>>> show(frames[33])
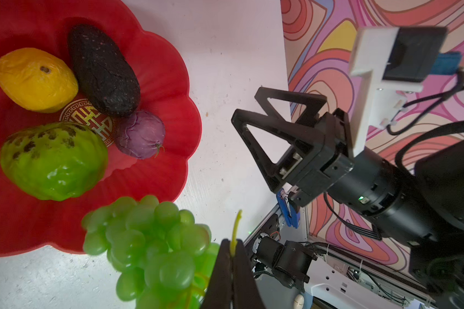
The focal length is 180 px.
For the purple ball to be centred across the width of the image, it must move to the right.
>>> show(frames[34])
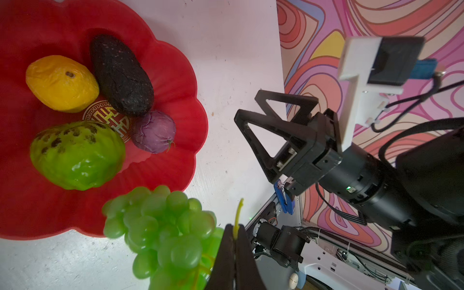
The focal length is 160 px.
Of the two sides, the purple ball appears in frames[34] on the left.
